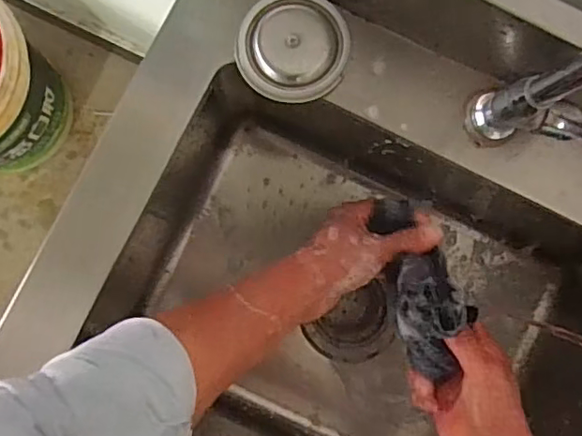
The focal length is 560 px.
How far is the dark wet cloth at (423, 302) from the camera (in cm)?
43.6
